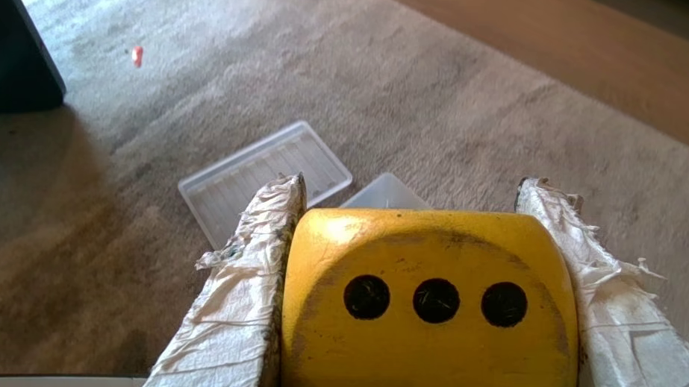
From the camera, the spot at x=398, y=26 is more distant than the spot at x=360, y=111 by 155 mm.
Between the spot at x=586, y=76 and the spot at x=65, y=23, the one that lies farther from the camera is the spot at x=65, y=23.
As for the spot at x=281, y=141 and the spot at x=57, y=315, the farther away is the spot at x=281, y=141.
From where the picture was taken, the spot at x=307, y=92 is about 1034 mm away.
